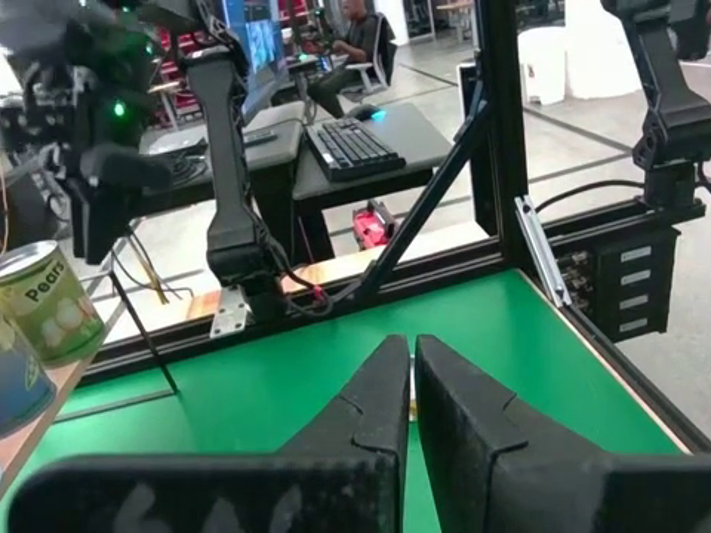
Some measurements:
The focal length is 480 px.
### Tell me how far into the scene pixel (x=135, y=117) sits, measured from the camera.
About 42.0 cm.

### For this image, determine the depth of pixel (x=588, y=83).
The depth is 363.8 cm.

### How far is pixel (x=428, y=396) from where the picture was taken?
8.6 cm from the camera.

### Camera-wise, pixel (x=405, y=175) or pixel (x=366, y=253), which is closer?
Pixel (x=366, y=253) is closer to the camera.

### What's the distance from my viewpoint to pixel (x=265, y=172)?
Depth: 94.8 cm.

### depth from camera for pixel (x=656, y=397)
Somewhere near 43.2 cm.

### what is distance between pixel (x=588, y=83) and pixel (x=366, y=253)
approx 363.5 cm

